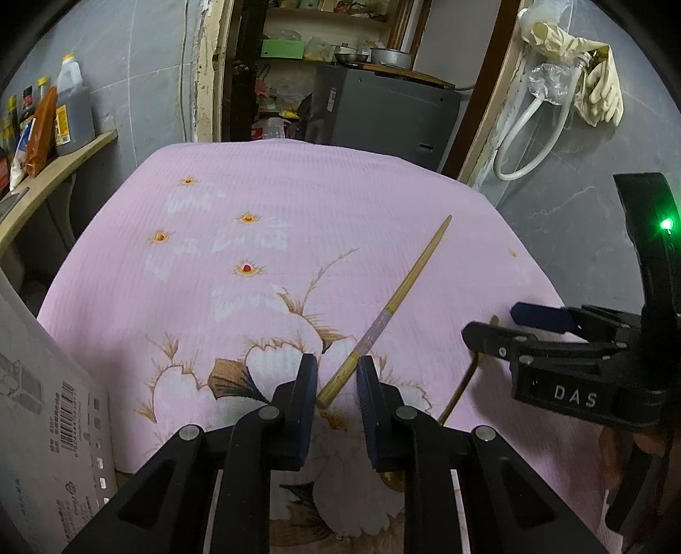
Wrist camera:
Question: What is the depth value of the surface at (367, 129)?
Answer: About 79.9 centimetres from the camera.

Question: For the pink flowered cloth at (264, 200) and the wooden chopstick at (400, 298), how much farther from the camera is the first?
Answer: Depth difference is 2.7 centimetres.

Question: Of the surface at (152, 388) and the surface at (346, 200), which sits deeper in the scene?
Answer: The surface at (346, 200) is the more distant one.

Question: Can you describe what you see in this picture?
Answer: My black gripper is at a slim wooden stick over a table with a pink flowered cloth, with another black gripper marked DAS on the right, a box on the left, and a cluttered room with bottles and a grey appliance behind.

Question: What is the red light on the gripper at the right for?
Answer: The light is green, not red; I can't tell its purpose.

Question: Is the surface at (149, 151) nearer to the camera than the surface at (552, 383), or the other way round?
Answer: That would be the surface at (552, 383).

